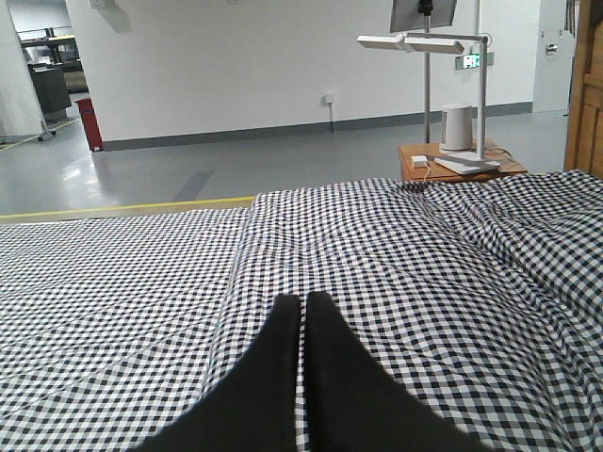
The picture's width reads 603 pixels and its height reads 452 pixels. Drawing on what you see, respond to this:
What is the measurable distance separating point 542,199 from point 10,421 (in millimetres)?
1281

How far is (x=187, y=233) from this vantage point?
1415 mm

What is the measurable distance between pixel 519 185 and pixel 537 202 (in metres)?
0.129

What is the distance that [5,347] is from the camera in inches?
37.39

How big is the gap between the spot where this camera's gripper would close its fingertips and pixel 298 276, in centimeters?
81.8

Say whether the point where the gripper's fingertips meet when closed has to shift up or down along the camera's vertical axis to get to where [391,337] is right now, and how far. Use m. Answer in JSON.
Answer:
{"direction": "down", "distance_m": 0.163}

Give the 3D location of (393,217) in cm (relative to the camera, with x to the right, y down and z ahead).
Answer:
(22.4, 1.2, 114.2)

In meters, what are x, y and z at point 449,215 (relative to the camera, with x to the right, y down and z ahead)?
(0.393, 0.008, 1.242)

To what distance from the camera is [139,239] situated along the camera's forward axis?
1.407 m

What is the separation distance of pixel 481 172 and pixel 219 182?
235.2 centimetres

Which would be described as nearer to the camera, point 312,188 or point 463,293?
point 463,293

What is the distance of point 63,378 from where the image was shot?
2.767 ft

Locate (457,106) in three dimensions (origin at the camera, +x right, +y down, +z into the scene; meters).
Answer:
(0.605, -0.411, 1.824)

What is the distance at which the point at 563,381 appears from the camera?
2.183ft

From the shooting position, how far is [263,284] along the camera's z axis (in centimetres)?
94.0

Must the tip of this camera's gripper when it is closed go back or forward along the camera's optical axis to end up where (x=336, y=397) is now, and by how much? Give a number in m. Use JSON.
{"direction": "back", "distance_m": 0.051}

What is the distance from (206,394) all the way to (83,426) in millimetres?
802

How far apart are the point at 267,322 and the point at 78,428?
0.790m

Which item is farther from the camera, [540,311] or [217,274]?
[217,274]

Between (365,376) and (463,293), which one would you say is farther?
(463,293)

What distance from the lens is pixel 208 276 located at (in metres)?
1.141

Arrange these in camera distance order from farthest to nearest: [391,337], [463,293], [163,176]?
[163,176] → [463,293] → [391,337]

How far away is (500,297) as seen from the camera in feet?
2.701

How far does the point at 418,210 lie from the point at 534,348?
0.525 metres

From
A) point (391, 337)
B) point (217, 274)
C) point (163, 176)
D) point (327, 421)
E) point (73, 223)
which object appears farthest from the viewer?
point (163, 176)

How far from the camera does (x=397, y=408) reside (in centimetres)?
6.8

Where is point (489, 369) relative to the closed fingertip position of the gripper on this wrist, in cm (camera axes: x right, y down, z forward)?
(24.9, 18.0, 50.6)
